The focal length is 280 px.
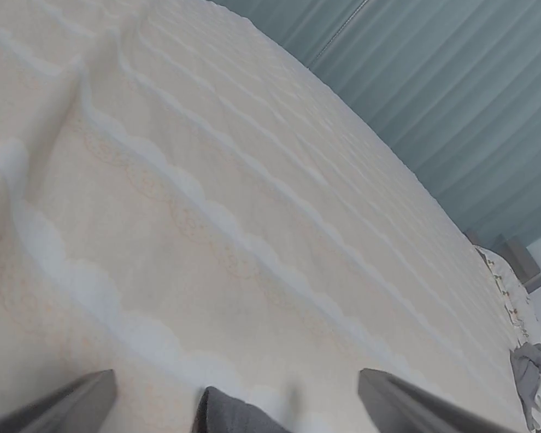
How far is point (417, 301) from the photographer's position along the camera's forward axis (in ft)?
0.93

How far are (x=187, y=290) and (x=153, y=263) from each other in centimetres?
1.8

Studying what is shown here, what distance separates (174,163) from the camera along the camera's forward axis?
0.16 metres

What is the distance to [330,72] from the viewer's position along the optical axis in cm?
134.9

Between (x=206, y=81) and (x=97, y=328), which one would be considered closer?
(x=97, y=328)

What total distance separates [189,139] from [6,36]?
157 mm

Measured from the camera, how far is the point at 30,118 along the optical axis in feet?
0.30

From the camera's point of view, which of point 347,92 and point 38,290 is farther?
point 347,92

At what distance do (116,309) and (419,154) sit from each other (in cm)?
165.7

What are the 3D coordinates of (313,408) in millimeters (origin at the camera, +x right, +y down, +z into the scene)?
(23, 90, 118)

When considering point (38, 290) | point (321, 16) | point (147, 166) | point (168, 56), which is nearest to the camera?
point (38, 290)

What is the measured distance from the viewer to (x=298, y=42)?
1.31m

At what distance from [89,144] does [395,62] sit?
152.8 centimetres

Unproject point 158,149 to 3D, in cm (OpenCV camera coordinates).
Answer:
(-6.4, -4.0, 15.6)

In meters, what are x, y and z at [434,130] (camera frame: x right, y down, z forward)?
(0.868, -0.454, 1.383)

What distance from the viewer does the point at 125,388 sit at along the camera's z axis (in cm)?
7.4

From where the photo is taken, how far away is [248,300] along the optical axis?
13.3 centimetres

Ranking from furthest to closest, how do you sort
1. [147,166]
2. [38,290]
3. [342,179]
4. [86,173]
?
[342,179] > [147,166] > [86,173] > [38,290]

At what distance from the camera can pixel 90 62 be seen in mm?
148

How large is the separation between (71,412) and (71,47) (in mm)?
237

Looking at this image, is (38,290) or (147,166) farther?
(147,166)

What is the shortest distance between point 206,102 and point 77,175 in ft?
0.52

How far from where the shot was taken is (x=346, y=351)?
6.23 inches
